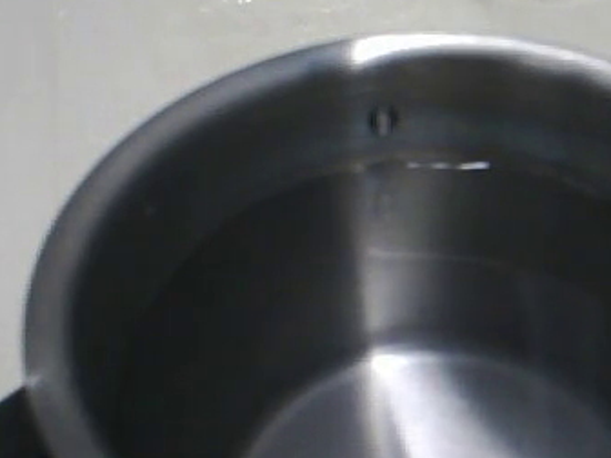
What's the distance from my viewpoint to the point at (x=471, y=451)?
Answer: 12.4 cm
Depth to the point at (x=11, y=457), please.
Answer: 7.8 cm
In three-dimensional space, how far apart are the point at (x=11, y=457) and the point at (x=71, y=455)?
Answer: 0.7 cm
Estimate, in the real 3D scene, the distance from the point at (x=460, y=249) to the point at (x=426, y=395).
Answer: 2.1 cm
I want to know how far the point at (x=402, y=244) is from the point at (x=333, y=382).
Answer: 2.2 cm
